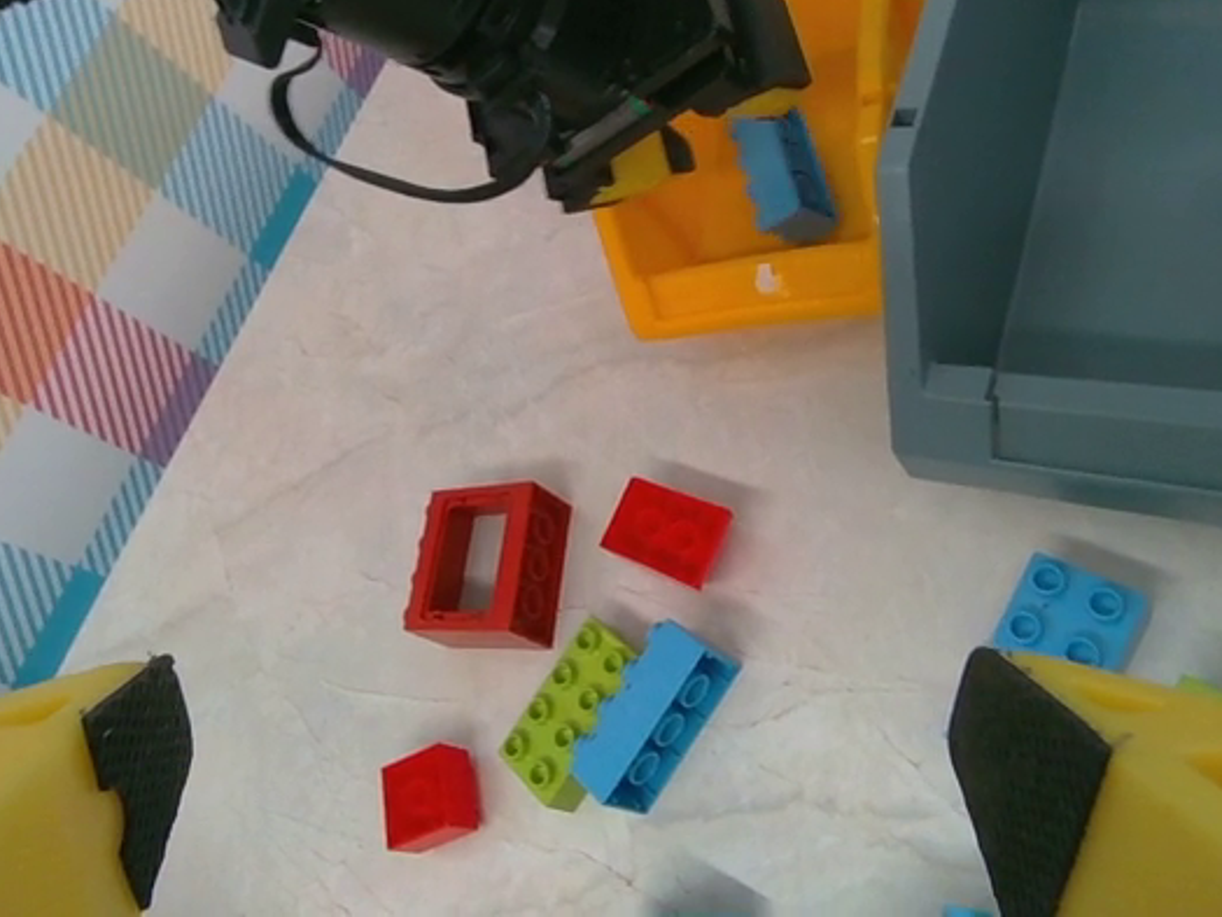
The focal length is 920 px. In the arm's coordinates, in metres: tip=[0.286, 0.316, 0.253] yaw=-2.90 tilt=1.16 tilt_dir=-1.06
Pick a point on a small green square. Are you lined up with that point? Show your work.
Small green square: at (560, 712)
Where the gripper would land, going straight down: (1017, 900)
Error right in the image ≈ -0.140 m
Error up in the image ≈ 0.068 m
Image right, in the arm's axes = (cos(yaw), sin(yaw)) = (cos(-2.90), sin(-2.90)) = (-0.971, -0.239)
Image up, in the arm's axes = (-sin(yaw), cos(yaw)) = (0.239, -0.971)
Move = error right × image right + error up × image up = -0.140 × (-0.971, -0.239) + 0.068 × (0.239, -0.971) = (0.152, -0.033) m
New position = tip + move = (0.286, 0.316) + (0.152, -0.033) = (0.438, 0.283) m
Distance to move = √(0.152² + (-0.033)²) = 0.156 m
Lined up (within 0.02 m)? 0.156 ≥ 0.02, so no
